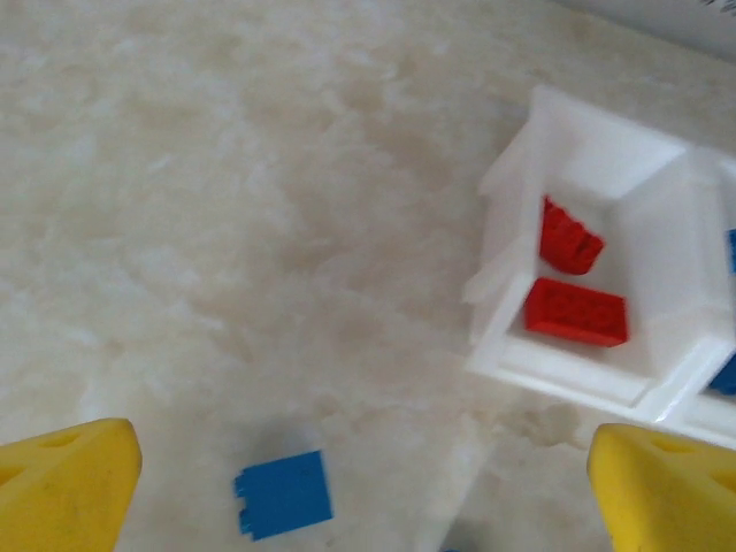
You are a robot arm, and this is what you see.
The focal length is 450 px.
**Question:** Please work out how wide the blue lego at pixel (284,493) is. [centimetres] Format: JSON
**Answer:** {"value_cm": 3.9}

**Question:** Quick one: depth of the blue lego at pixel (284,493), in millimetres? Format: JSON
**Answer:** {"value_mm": 212}

